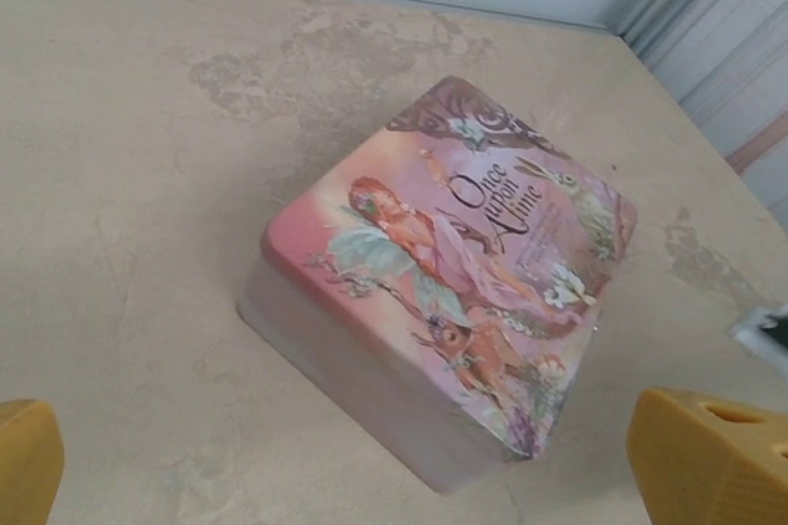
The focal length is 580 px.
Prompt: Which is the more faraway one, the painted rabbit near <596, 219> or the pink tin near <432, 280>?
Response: The painted rabbit

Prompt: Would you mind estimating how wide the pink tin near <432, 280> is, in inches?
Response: ~7.0 in

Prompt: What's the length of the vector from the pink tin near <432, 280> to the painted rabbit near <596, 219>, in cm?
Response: ~15.8 cm

